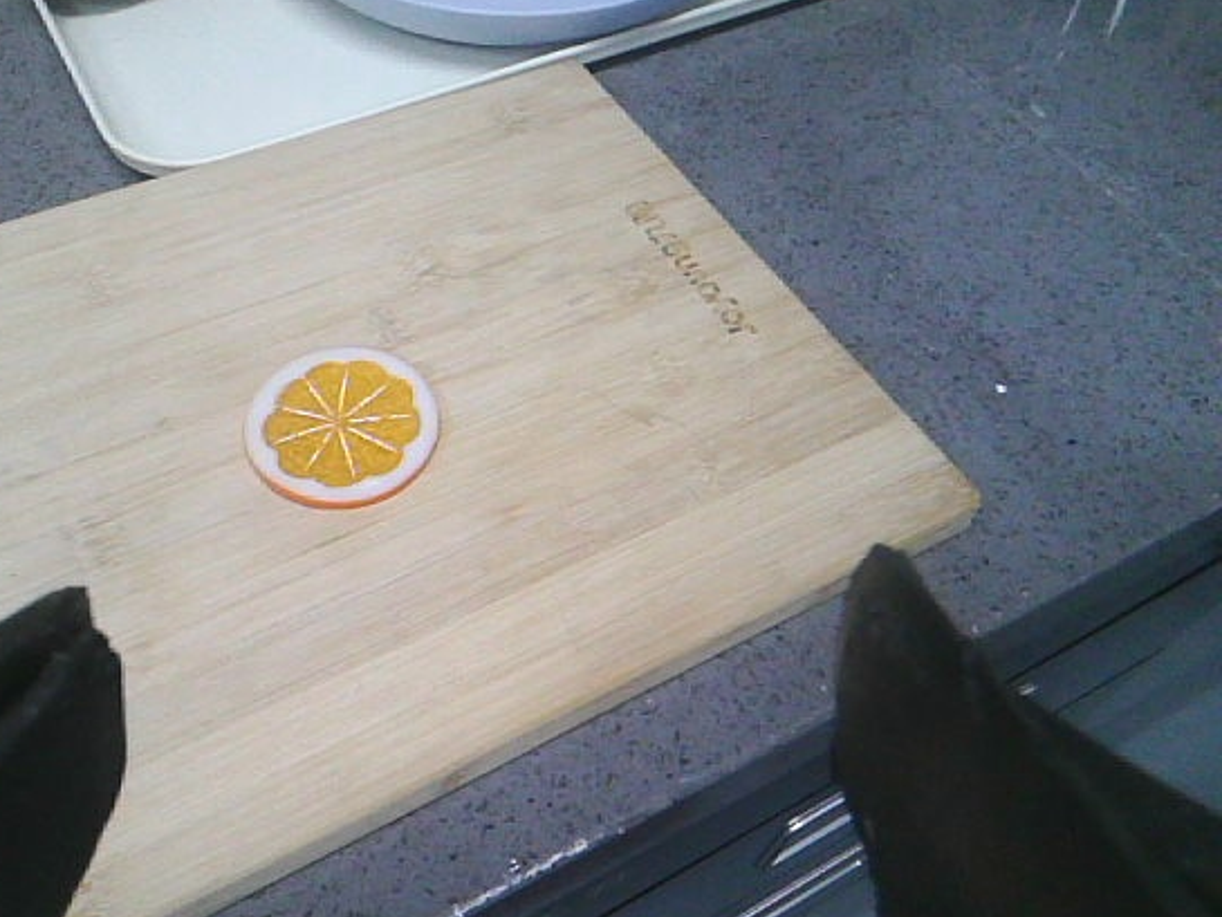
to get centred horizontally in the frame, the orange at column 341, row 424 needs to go right.
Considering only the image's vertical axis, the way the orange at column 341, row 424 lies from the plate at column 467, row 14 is down.
